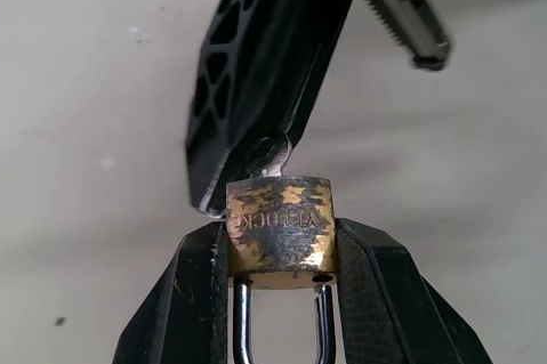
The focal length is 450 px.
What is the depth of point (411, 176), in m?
0.169
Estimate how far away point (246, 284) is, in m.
0.094
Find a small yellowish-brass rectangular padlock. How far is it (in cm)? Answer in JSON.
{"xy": [281, 229], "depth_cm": 9.1}
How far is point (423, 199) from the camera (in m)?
0.164
